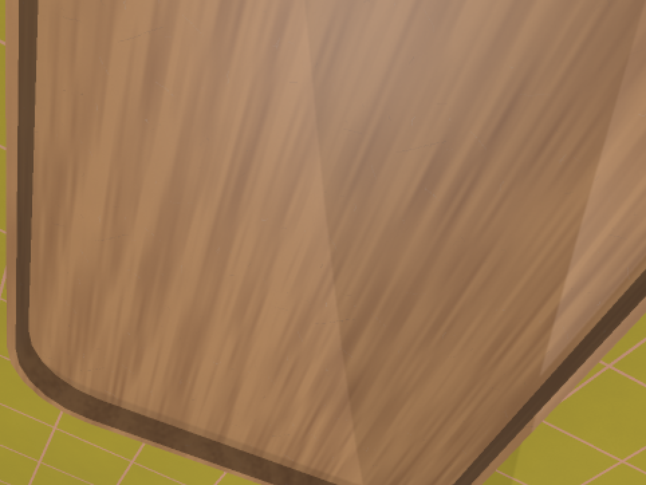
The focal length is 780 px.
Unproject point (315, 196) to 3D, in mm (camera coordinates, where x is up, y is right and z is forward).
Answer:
(15, -2, 257)

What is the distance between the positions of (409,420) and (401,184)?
124mm

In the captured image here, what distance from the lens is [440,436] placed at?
329 millimetres

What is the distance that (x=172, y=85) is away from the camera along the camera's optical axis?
24.1 centimetres

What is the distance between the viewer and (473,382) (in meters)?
0.301

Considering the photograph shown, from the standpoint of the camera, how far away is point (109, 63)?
0.790 feet

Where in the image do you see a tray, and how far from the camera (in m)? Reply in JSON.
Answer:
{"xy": [379, 168], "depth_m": 0.243}

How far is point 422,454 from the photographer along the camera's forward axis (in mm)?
341

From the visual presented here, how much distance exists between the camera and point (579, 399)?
0.979 ft

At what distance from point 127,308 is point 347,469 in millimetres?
128

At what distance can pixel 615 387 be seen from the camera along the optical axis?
28.9 centimetres

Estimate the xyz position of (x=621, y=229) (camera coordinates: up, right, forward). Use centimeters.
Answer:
(0.4, 9.1, 23.8)

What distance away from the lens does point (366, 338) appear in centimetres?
29.8
